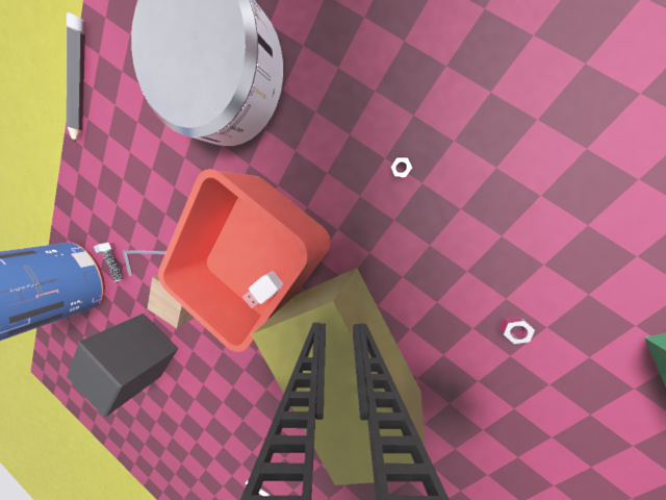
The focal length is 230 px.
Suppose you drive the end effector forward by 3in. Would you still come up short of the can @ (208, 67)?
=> Yes
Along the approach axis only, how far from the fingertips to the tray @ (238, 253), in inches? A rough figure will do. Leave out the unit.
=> 3
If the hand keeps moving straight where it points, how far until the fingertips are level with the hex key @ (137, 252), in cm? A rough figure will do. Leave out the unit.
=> 12
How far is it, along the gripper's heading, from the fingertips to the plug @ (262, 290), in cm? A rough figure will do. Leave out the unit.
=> 6
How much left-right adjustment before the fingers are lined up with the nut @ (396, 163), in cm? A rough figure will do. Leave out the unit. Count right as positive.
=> +3
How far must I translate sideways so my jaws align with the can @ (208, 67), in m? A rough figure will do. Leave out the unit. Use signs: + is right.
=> -0.07
